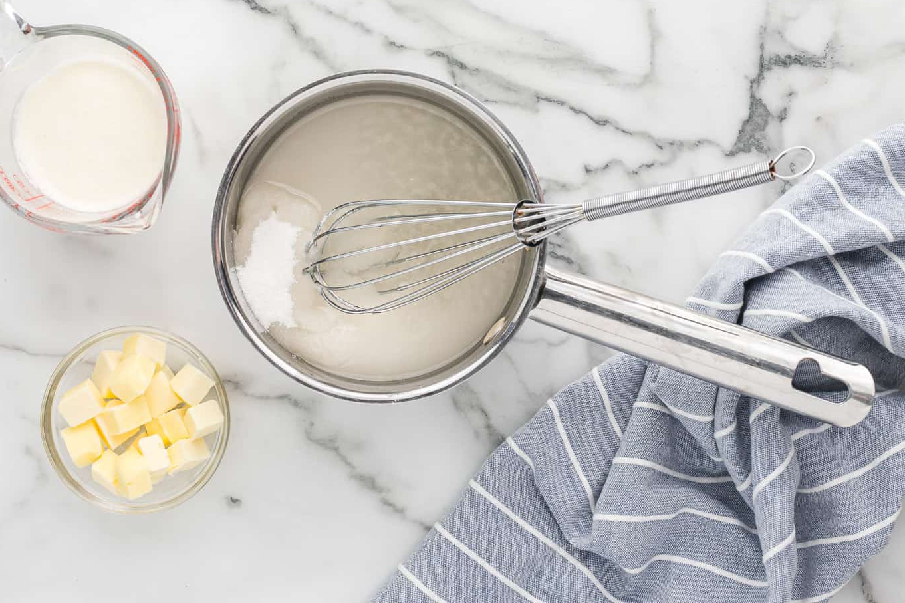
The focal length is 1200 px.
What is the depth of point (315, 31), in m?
0.647
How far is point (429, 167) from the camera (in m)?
0.577
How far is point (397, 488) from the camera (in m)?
0.661
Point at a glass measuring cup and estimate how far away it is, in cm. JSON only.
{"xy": [23, 71], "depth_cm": 62.0}
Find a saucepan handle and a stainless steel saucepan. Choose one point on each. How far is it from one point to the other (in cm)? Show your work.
Saucepan handle: at (701, 347), depth ~ 55.7 cm
Stainless steel saucepan: at (532, 285), depth ~ 55.4 cm
Offset across the image ~ 8.3 cm
Depth offset = 55.7 - 55.4 = 0.3 cm
Distance = sqrt(offset across the image**2 + depth offset**2) = sqrt(8.3**2 + 0.3**2) = 8.3 cm
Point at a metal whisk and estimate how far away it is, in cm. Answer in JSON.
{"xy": [471, 233], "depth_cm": 57.4}
